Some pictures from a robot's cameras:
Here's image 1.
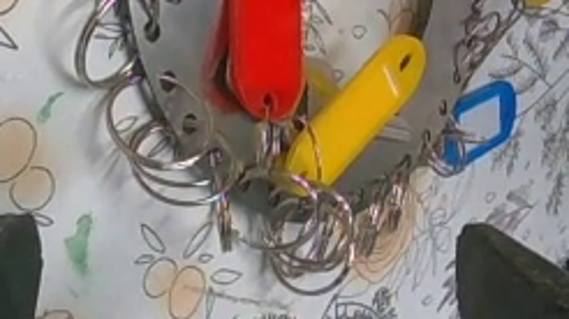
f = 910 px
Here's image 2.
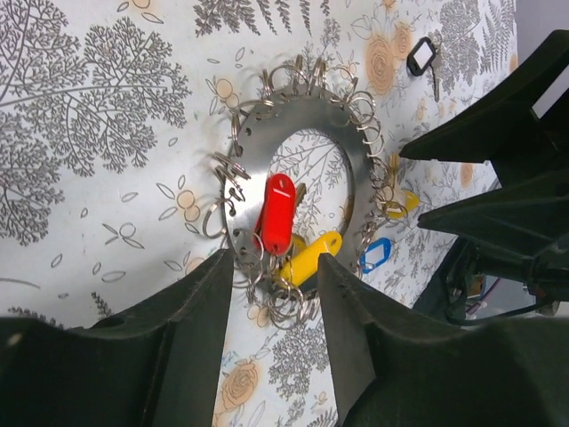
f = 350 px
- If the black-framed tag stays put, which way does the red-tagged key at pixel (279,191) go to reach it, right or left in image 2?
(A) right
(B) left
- A
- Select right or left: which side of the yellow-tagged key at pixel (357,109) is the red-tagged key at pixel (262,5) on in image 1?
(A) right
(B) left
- B
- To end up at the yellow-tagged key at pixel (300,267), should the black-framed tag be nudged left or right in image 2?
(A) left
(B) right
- A
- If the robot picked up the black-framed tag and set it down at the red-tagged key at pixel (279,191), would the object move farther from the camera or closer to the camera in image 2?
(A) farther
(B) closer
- B
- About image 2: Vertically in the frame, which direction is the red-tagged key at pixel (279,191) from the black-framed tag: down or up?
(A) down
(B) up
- A
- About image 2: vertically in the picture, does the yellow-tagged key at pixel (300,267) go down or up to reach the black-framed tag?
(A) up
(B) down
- A
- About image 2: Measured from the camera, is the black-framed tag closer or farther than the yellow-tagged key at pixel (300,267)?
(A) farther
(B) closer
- A
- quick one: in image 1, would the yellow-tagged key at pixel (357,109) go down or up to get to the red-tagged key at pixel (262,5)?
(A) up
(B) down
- A
